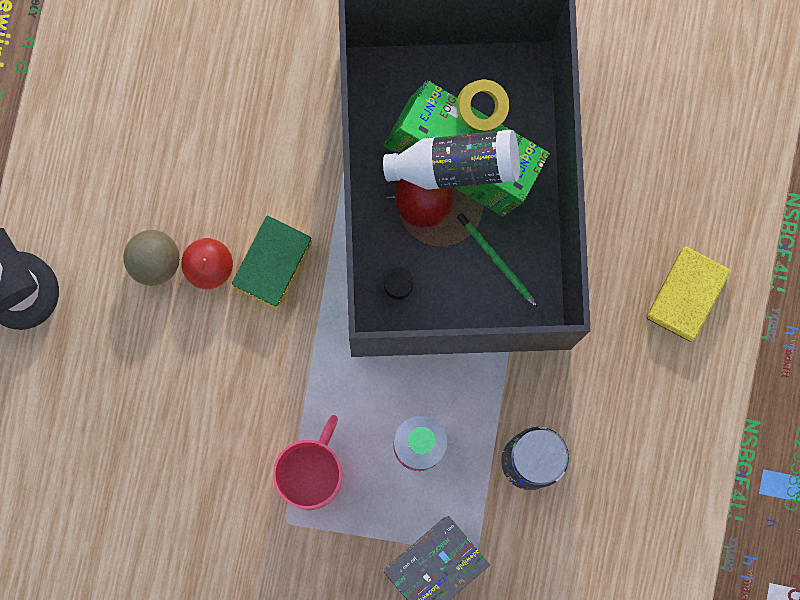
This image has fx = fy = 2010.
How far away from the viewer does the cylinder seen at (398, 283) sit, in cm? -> 235 cm
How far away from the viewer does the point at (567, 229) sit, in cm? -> 230 cm
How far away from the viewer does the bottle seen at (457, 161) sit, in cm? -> 218 cm
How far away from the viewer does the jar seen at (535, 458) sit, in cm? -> 221 cm
